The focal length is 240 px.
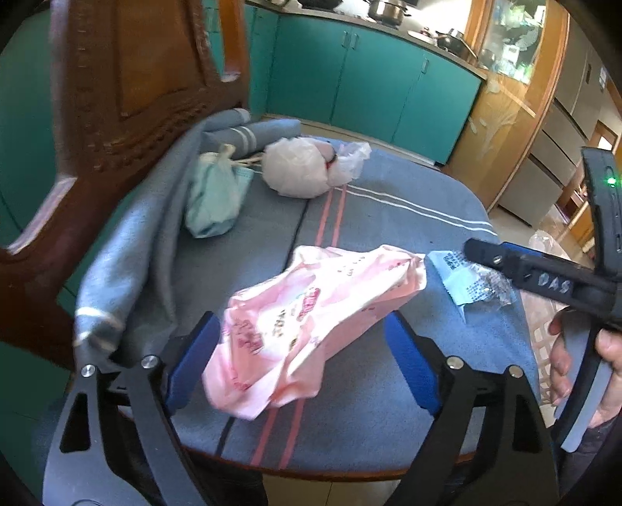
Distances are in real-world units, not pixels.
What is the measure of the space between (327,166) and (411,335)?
175 mm

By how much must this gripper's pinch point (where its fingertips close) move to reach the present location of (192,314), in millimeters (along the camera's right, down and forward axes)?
(-74, 9, 17)

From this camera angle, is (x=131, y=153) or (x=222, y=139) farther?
(x=222, y=139)

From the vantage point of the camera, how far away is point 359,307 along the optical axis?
110 mm

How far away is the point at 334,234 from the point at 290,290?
9.5cm

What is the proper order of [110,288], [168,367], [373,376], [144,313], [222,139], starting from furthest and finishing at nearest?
[222,139]
[373,376]
[144,313]
[110,288]
[168,367]

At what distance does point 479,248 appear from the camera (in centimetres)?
14.4

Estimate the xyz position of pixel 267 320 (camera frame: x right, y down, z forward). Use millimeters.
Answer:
(-20, 41, 133)

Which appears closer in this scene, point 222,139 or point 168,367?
point 168,367

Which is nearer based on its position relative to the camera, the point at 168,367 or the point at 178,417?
the point at 168,367

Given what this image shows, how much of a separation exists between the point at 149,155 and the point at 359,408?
23.0cm

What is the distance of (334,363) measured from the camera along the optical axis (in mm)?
140

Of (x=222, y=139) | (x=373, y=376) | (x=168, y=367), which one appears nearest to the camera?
(x=168, y=367)

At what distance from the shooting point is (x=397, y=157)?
12.84 inches

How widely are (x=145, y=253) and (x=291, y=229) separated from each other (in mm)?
128

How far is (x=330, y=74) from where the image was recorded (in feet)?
3.727

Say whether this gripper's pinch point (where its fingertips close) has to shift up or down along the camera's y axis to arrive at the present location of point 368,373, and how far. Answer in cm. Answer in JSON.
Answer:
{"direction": "down", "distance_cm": 4.6}

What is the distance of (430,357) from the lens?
0.237 ft

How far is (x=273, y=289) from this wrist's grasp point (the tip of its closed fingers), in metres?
0.022

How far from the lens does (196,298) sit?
15.5 centimetres

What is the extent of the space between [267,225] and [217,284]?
0.072 meters

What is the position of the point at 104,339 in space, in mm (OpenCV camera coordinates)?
(-94, 43, 79)

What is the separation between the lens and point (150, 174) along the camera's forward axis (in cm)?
13.8

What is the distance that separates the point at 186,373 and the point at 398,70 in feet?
5.139

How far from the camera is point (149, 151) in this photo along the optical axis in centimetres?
14.5

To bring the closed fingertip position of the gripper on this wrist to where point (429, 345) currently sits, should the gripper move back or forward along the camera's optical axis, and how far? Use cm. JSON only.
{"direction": "back", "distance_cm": 5.1}

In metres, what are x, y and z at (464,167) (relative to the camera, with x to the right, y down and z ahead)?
(1.000, -0.510, 1.144)
